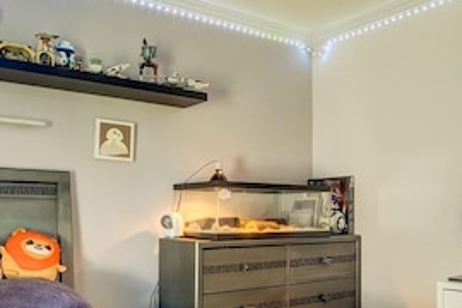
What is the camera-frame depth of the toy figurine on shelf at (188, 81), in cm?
324.0
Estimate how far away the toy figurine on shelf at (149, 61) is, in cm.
318.0
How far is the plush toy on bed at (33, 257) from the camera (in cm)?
263.9
